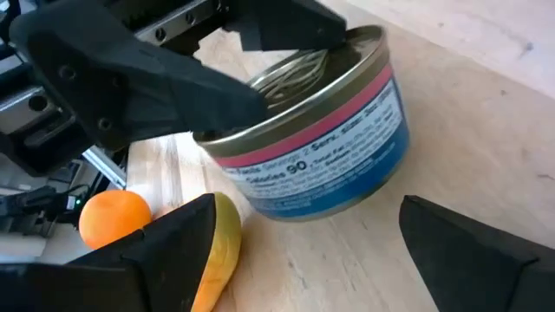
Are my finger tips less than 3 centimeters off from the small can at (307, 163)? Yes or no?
yes

